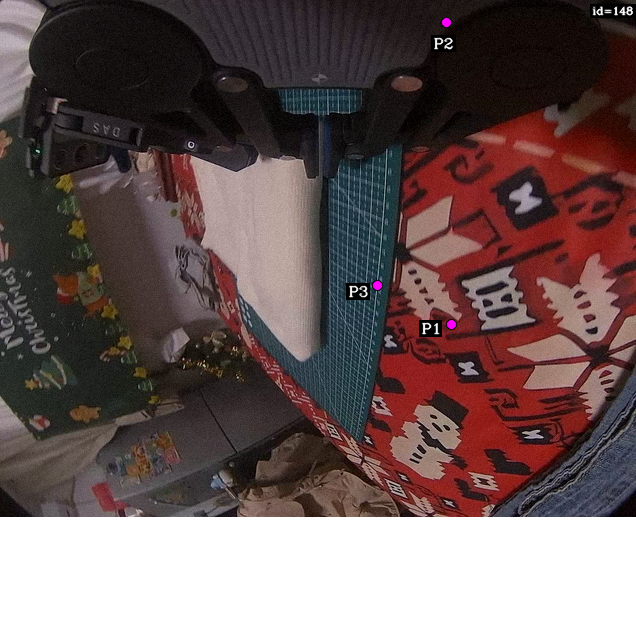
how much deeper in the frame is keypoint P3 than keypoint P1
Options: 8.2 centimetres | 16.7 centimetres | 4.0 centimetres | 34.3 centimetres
4.0 centimetres

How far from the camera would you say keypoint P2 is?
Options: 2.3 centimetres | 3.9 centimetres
3.9 centimetres

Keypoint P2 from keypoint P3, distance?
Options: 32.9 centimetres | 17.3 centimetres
17.3 centimetres

